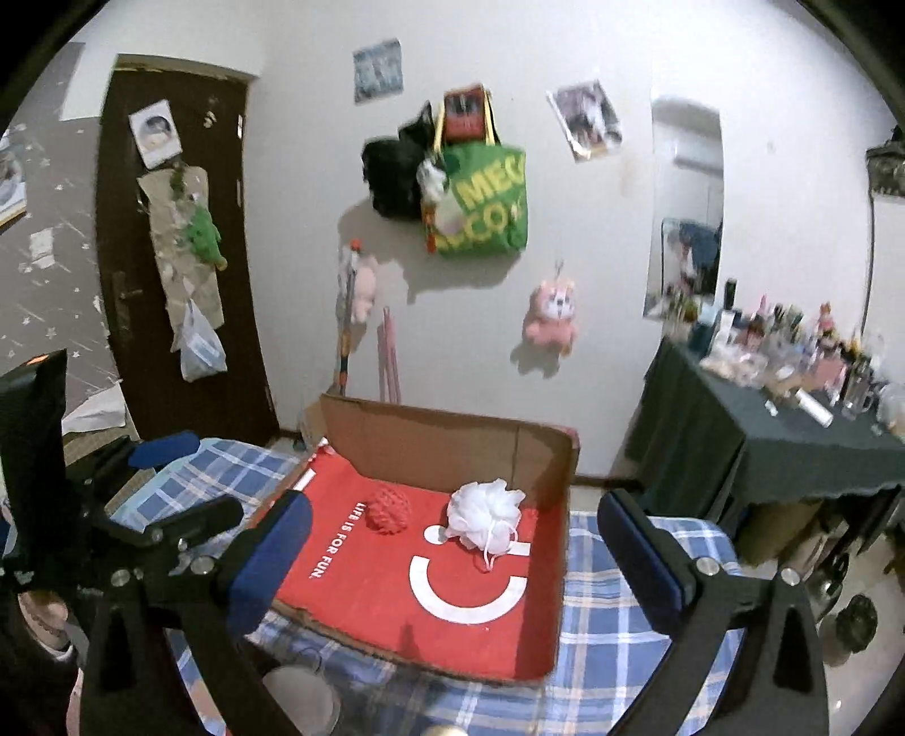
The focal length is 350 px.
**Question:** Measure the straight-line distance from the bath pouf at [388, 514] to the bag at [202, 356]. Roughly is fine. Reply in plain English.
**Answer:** That's roughly 118 centimeters.

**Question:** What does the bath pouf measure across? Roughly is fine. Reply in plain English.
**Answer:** Approximately 6 centimeters.

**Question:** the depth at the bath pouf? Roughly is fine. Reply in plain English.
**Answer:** I'd estimate 40 centimeters.

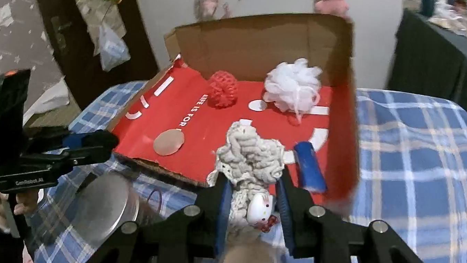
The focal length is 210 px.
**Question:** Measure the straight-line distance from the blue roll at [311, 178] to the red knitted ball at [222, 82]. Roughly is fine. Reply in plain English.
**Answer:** That's roughly 21 centimeters.

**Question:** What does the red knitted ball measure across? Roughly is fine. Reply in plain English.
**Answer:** Approximately 5 centimeters.

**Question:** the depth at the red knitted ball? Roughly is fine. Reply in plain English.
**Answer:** I'd estimate 34 centimeters.

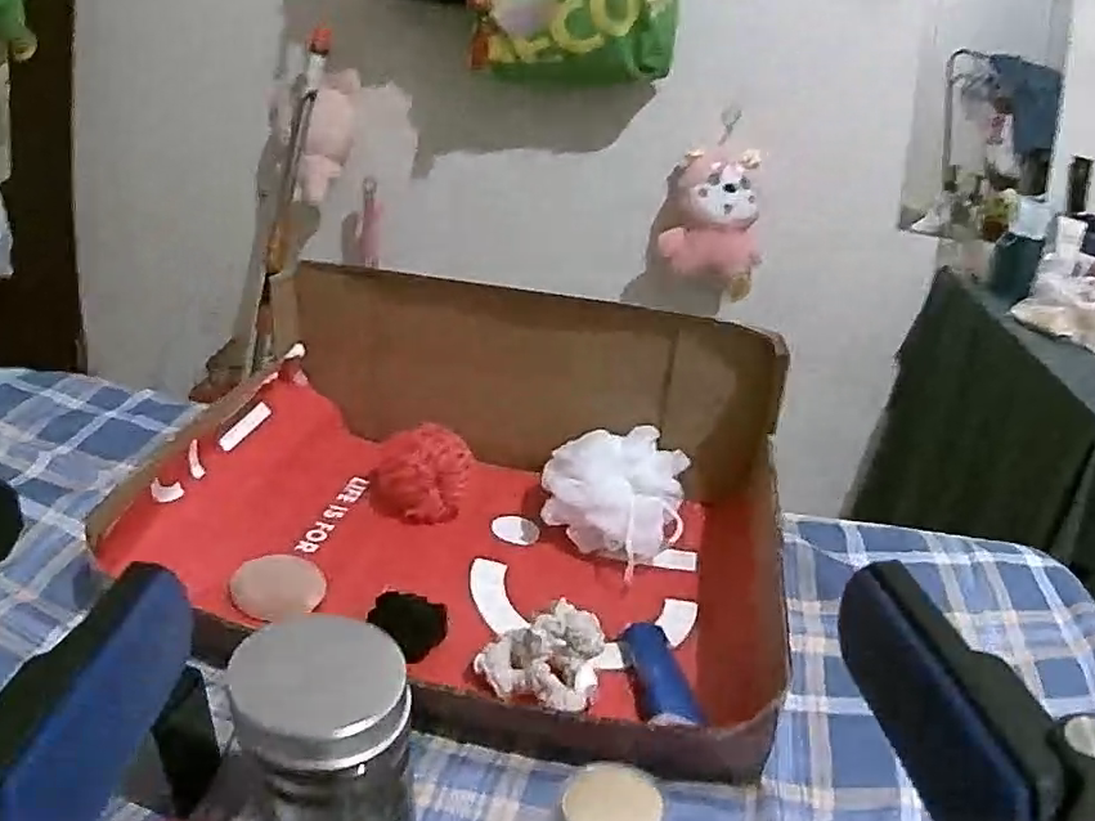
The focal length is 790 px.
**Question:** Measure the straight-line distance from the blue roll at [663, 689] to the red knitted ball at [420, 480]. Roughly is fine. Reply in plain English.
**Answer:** That's roughly 20 centimeters.

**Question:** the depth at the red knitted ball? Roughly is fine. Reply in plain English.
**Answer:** I'd estimate 49 centimeters.

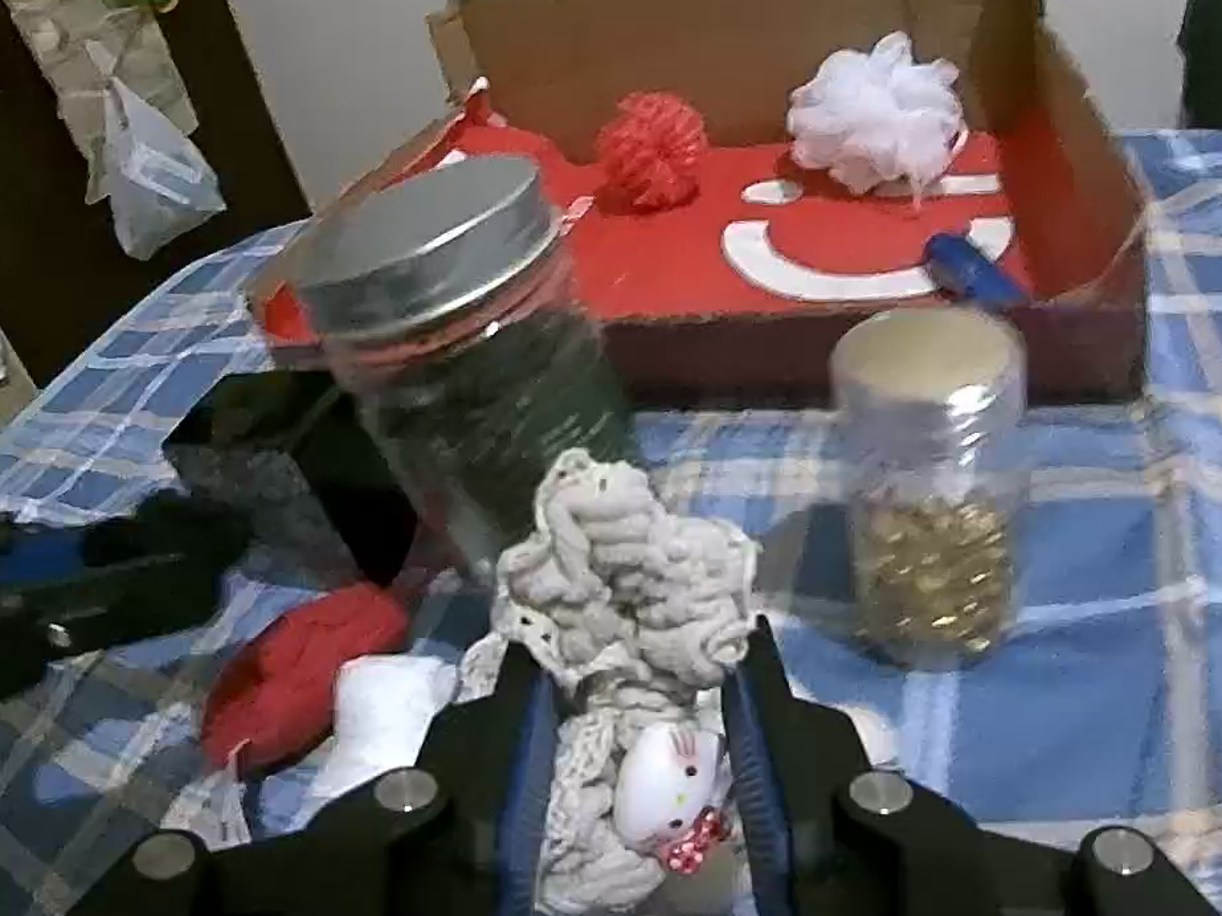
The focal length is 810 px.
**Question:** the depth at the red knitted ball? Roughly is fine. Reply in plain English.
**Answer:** I'd estimate 40 centimeters.

